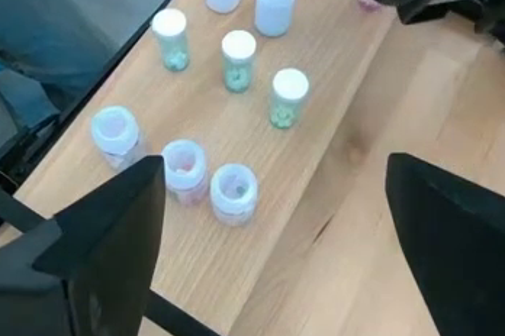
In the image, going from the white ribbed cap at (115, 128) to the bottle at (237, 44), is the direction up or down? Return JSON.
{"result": "up"}

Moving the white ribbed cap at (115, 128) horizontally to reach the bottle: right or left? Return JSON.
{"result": "right"}

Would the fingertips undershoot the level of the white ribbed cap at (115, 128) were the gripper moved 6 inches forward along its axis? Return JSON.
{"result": true}

